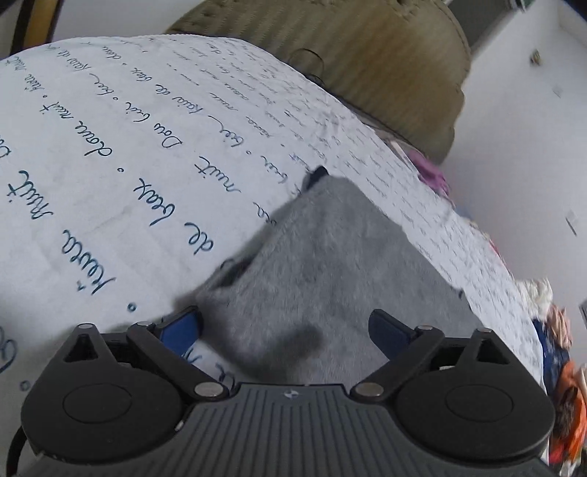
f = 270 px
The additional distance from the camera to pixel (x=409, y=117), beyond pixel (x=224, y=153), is 113.1cm.
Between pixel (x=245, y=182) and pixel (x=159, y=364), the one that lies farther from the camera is pixel (x=245, y=182).
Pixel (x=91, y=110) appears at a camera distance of 16.7cm.
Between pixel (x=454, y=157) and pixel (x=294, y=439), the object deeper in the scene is pixel (x=454, y=157).
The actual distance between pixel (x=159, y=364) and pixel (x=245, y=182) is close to 18.8cm.
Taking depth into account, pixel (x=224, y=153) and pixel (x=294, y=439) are 24.0cm apart.
